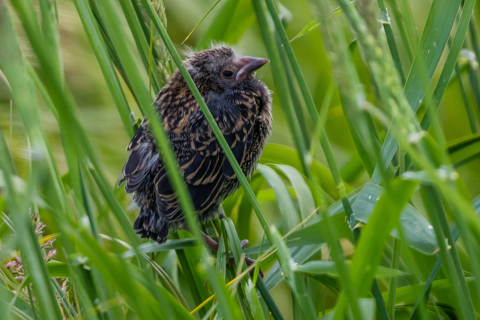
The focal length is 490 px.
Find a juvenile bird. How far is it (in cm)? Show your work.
Pixel: (200, 139)
Edge pixels: (141, 236), (249, 57)
Size in the image = √((249 − 141)² + (236 − 57)²) = 209 px
Physical size ≈ 10.7 cm
Distance from the camera = focal length × physical size ÷ size in the image = 490 × 10.7 ÷ 209 = 25.1 cm
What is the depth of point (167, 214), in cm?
23.5
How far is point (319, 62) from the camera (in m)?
0.324
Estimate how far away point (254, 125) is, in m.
0.264
